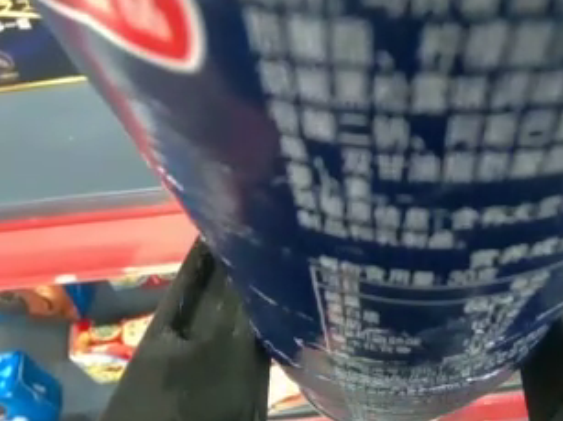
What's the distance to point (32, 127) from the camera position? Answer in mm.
It's about 361 mm away.
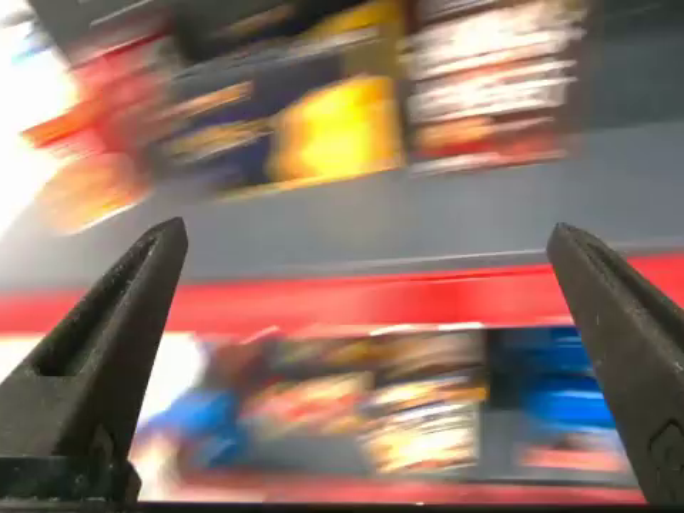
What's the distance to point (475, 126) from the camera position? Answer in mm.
It's about 326 mm away.
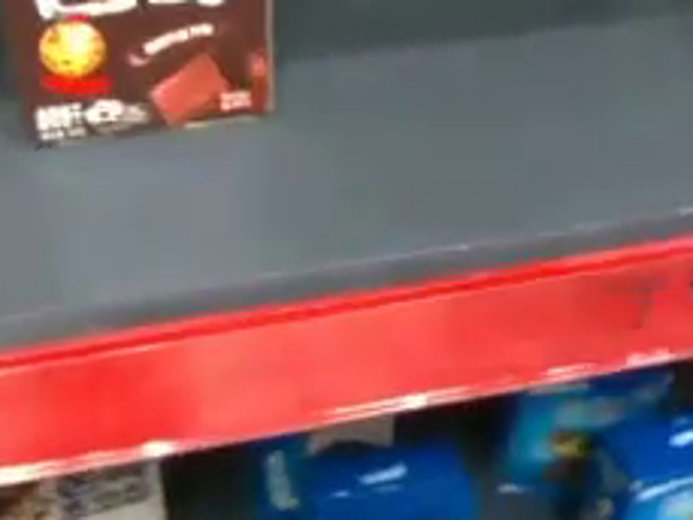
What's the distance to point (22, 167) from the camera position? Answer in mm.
It's about 336 mm away.
